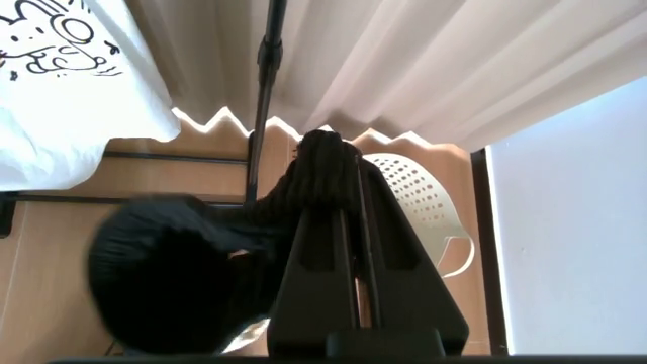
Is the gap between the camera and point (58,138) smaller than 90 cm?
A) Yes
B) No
A) Yes
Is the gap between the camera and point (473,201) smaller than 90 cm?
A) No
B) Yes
A) No
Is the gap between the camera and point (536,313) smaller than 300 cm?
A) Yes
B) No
A) Yes
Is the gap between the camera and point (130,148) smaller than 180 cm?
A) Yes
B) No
A) Yes
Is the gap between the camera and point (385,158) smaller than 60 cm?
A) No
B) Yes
A) No
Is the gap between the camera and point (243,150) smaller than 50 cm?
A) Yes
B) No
B) No
